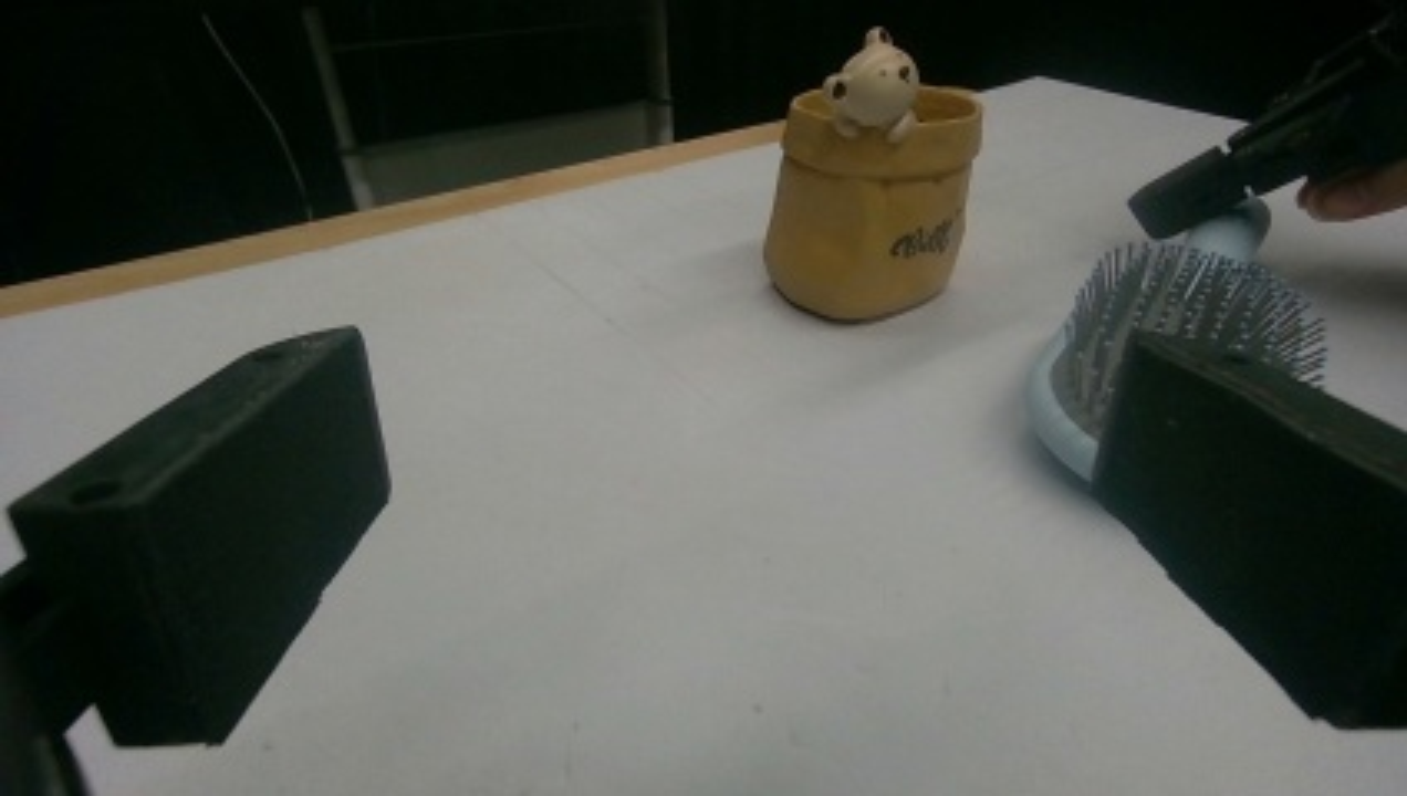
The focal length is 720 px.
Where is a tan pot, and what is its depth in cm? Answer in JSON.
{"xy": [867, 227], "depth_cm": 27.1}
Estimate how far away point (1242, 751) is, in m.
0.149
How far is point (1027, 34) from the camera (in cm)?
139.8
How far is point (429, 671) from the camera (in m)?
0.166
